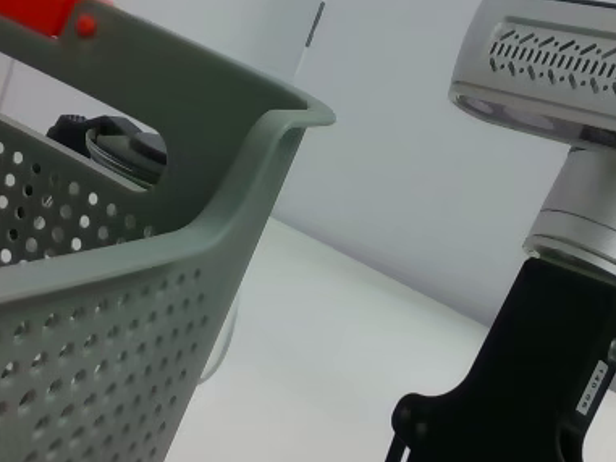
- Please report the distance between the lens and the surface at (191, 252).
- 264 mm.
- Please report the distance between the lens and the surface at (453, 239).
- 909 mm.
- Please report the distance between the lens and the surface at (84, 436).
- 272 mm.
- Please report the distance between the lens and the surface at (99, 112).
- 683 mm.
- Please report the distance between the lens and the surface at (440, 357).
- 751 mm.
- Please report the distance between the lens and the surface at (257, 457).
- 502 mm.
